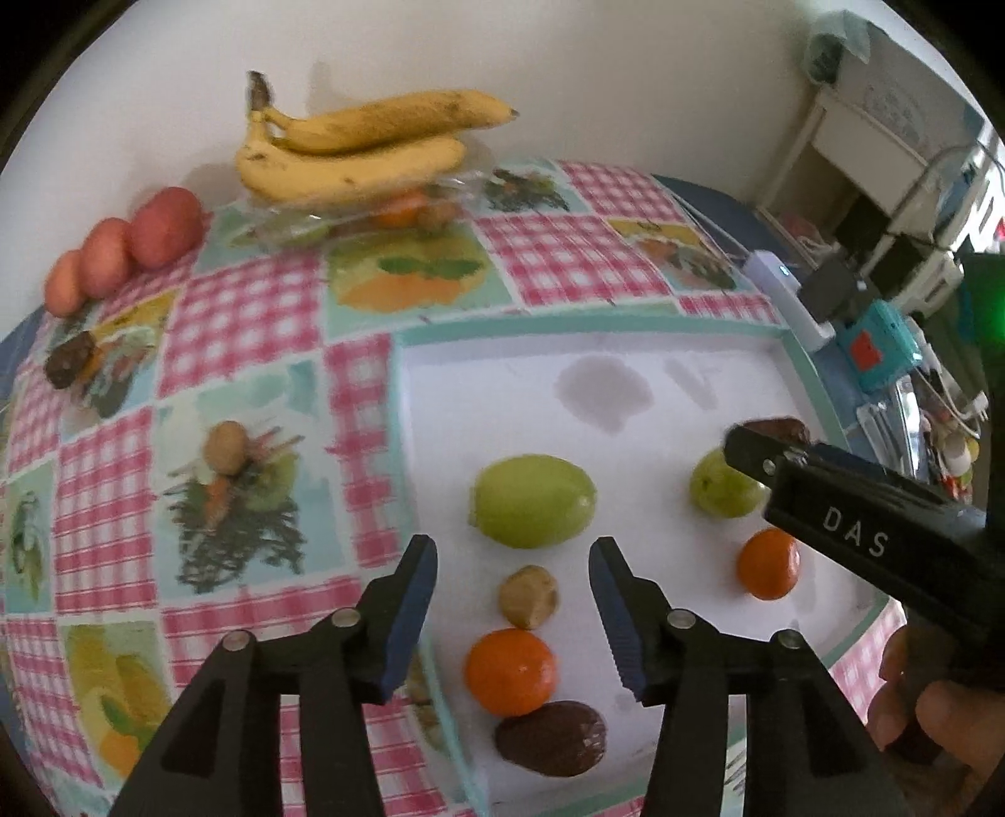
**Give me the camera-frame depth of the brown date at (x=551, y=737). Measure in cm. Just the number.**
11.4

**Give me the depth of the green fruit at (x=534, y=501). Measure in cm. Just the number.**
14.4

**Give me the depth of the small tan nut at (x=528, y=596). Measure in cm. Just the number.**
14.3

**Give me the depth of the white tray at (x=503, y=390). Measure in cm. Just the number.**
20.2

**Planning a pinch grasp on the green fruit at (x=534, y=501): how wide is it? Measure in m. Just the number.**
0.050

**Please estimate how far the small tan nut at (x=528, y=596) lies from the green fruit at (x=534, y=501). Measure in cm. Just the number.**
3.8

